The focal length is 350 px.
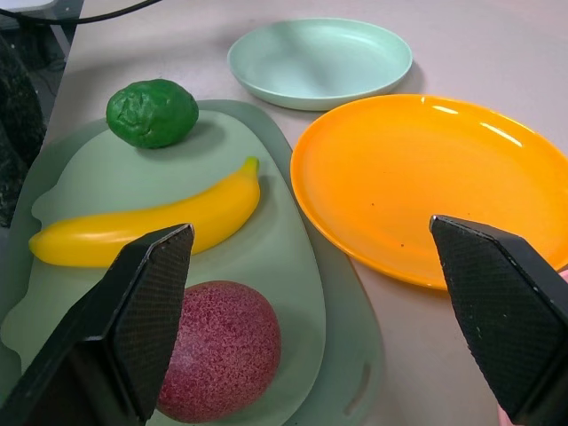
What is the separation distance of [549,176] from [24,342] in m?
0.351

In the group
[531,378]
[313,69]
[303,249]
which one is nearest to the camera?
[531,378]

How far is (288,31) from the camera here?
0.429 m

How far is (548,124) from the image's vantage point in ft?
1.007

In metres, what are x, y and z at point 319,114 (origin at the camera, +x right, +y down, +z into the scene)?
(0.037, -0.092, 0.331)

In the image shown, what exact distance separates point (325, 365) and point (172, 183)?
0.173 metres

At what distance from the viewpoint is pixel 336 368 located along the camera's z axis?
6.90 inches

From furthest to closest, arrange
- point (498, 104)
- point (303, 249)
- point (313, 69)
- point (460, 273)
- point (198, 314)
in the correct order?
point (313, 69) > point (498, 104) > point (303, 249) > point (198, 314) > point (460, 273)

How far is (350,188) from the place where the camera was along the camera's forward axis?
0.845 ft

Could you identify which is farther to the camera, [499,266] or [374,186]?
[374,186]

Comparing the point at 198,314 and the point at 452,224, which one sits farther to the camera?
the point at 198,314

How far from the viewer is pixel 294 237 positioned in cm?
22.9

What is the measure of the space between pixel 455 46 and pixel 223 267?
0.392 metres

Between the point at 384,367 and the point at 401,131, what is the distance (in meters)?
0.201

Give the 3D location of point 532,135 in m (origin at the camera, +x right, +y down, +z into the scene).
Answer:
(0.194, -0.059, 0.266)

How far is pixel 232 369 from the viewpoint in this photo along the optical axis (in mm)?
131

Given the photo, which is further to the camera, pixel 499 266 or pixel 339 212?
pixel 339 212

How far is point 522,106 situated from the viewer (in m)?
0.326

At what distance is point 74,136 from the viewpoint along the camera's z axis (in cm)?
32.0

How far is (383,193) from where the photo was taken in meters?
0.256

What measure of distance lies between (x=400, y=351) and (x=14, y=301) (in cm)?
22.4

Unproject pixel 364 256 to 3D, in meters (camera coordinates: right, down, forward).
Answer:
(0.048, 0.026, 0.199)

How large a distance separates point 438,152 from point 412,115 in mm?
45
